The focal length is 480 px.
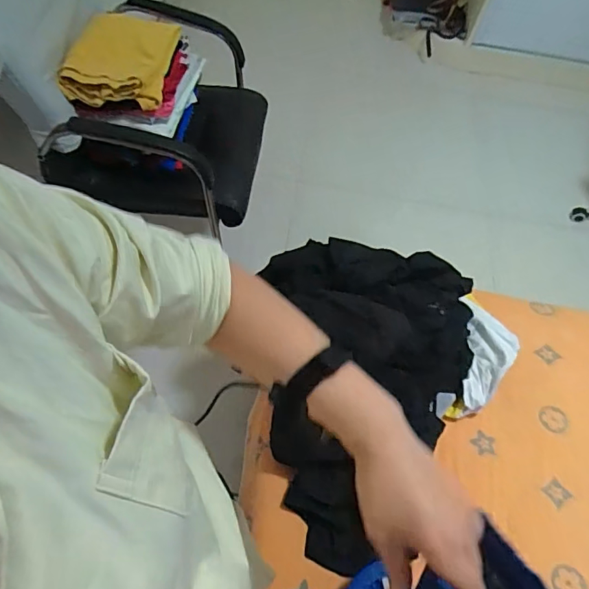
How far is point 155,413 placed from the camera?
274 millimetres

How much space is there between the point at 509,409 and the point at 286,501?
1.550 feet

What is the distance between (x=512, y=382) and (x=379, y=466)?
0.717 meters

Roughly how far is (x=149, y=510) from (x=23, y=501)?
7.4 cm

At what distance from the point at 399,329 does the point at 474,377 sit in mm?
174

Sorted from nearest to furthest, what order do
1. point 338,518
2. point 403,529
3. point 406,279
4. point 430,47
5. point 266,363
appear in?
point 403,529
point 266,363
point 338,518
point 406,279
point 430,47

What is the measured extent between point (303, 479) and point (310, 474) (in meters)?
0.017

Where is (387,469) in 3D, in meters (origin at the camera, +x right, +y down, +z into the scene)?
(0.071, 0.134, 0.371)

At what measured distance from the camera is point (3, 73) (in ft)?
3.277

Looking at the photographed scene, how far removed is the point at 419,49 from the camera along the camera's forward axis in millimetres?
2214

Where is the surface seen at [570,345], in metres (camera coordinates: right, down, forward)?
(0.593, 0.110, 1.050)

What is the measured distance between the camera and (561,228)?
1898 millimetres

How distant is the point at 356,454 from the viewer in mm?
381

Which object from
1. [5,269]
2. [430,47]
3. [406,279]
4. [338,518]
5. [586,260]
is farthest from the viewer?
[430,47]

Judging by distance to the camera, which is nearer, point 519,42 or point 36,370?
point 36,370

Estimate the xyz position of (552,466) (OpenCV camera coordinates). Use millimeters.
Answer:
(486, 324, 918)

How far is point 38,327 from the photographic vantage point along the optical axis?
23.7 cm

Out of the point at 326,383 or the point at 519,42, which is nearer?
the point at 326,383

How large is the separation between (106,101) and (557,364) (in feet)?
3.857

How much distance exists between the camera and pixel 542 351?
103.3 centimetres

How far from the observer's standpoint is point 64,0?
1160 mm

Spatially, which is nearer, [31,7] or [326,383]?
[326,383]

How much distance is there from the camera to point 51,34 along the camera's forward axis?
3.574 ft
